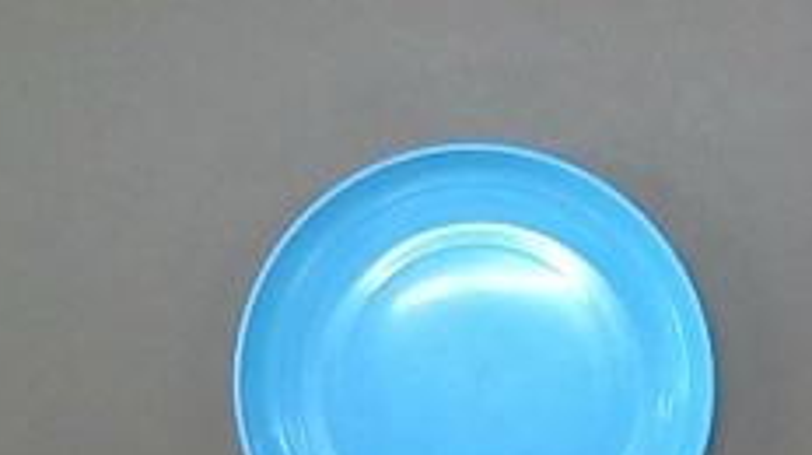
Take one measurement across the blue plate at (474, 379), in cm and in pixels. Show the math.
Real size ≈ 19.9 cm
Edge pixels: (232, 385), (715, 385)
Size in pixels = 715 − 232 = 483 px
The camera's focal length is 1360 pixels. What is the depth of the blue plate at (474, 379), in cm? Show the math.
Depth = focal length × real size / size in pixels = 1360 × 19.9 / 483 = 56.0 cm
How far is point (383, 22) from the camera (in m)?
0.577
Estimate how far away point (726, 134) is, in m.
0.575
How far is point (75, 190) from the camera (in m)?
0.584
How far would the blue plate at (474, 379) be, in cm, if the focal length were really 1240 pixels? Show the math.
Depth = focal length × real size / size in pixels = 1240 × 19.9 / 483 = 51.1 cm
